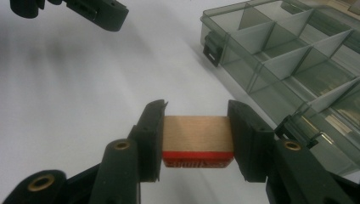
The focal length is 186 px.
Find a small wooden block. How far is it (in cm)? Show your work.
Pixel: (197, 133)
Edge pixels: (197, 116), (197, 168)
Apparent size = 168 − 116 = 52 px
Real size ≈ 2.4 cm
Depth = focal length × real size / apparent size = 186 × 2.4 / 52 = 8.6 cm
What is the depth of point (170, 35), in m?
0.251
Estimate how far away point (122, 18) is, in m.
0.131
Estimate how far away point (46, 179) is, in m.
0.051
